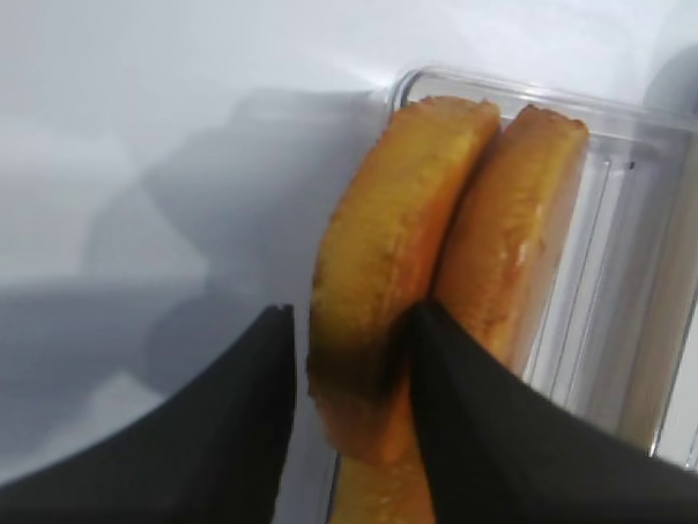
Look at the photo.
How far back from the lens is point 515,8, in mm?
194 millimetres
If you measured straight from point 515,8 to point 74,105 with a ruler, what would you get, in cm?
15 centimetres
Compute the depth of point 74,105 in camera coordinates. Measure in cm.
17 centimetres
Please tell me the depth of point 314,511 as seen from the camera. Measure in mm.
229 millimetres
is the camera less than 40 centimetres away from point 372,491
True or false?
true
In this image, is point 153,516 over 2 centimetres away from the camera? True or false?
true
